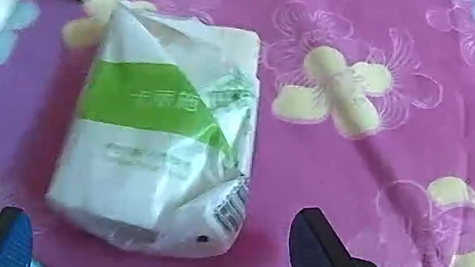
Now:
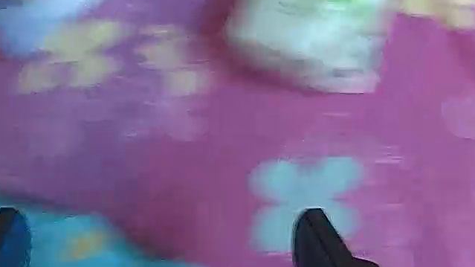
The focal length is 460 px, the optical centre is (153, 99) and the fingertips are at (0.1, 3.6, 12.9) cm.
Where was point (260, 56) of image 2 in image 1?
[94, 225]
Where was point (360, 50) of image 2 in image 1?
[230, 203]
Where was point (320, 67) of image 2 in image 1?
[176, 235]
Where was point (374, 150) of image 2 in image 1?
out of view
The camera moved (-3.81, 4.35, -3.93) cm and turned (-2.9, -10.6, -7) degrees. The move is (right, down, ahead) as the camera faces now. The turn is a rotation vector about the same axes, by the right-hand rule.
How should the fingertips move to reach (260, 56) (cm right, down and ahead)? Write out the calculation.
Match in image 1: (94, 225)
Lens distortion: small
With the camera's turn undone = (94, 225) rotated by (2.9, 10.6, 7) degrees = (166, 196)
Disparity in y = 196 - 56 = 140 px
Pixels from centre = 196 - 99 = 97 px
Depth = (focal length · move down - pixels from centre · move ahead) / disparity = (460 · 4.35 - 97 · (-3.93)) / 140 = (2001 - (-381.21)) / 140 = 2382.21 / 140 = 17.0 cm
Right of the camera = (x - centre x) · depth / focal length = (260 - 153) · 17.0 / 460 = 4.0 cm
Down from the camera = (y - centre y) · depth / focal length = (56 - 99) · 17.0 / 460 = -1.6 cm
From the fingertips = (right, down, depth) - fingertips = (4.0, -1.6, 17.0) - (0.1, 3.6, 12.9) = (3.9, -5.2, 4.1) cm
Between the fingers? no
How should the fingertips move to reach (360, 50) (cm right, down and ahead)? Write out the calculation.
Match in image 1: (230, 203)
Lens distortion: large, but it mostly cancels out here
With the camera's turn undone = (230, 203) rotated by (2.9, 10.6, 7) degrees = (307, 197)
Disparity in y = 197 - 50 = 147 px
Pixels from centre = 197 - 99 = 98 px
Depth = (focal length · move down - pixels from centre · move ahead) / disparity = (460 · 4.35 - 98 · (-3.93)) / 147 = (2001 - (-385.14)) / 147 = 2386.14 / 147 = 16.2 cm
Right of the camera ≈ 7.9 cm
Down from the camera ≈ -1.9 cm
From the fingertips = (right, down, depth) - fingertips = (7.9, -1.9, 16.2) - (0.1, 3.6, 12.9) = (7.8, -5.5, 3.3) cm
Between the fingers? no
